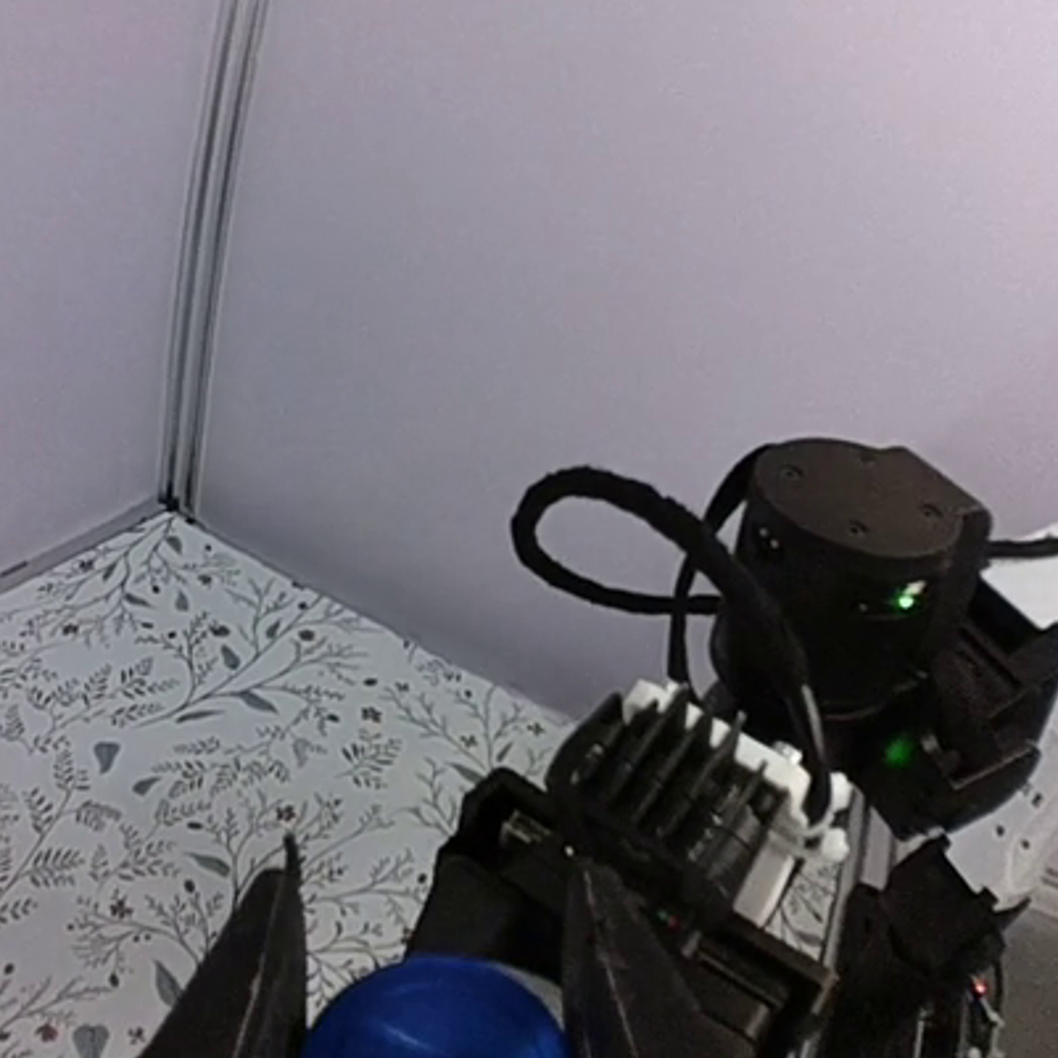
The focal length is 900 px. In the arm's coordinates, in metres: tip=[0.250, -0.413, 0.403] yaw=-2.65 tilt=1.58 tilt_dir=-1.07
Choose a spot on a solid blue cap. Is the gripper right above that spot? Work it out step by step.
Solid blue cap: pixel (441, 1032)
Spot straight below the gripper: below the picture
Error right in the picture: about 0.001 m
Error up in the picture: about -0.017 m (measured parallel to the ground, though from here the point appears above the landing spot)
Picture right, in the arm's axes = (cos(yaw), sin(yaw)) = (cos(-2.65), sin(-2.65)) = (-0.882, -0.472)
Picture up, in the arm's axes = (-sin(yaw), cos(yaw)) = (0.472, -0.882)
Move = error right * picture right + error up * picture up = 0.001 * (-0.882, -0.472) + (-0.017) * (0.472, -0.882) = (-0.009, 0.015) m
Target = tip + move = (0.250, -0.413) + (-0.009, 0.015) = (0.241, -0.398) m
Length of the move = sqrt((-0.009)^2 + 0.015^2) = 0.017 m
Lined up (within 0.02 m)? 0.017 < 0.02, so yes
